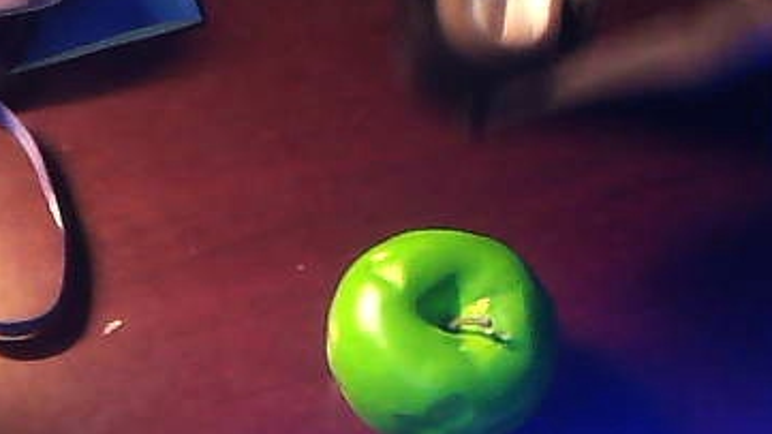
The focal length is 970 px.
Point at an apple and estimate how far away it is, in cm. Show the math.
Location: (441, 351)
Edges: (328, 342), (554, 342)
Size in pixels = 554 - 328 = 226 px
True size ~ 7.6 cm
Distance = focal length * true size / size in pixels = 970 * 7.6 / 226 = 32.6 cm
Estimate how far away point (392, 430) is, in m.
0.334
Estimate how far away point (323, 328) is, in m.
0.399
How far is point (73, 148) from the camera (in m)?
0.444
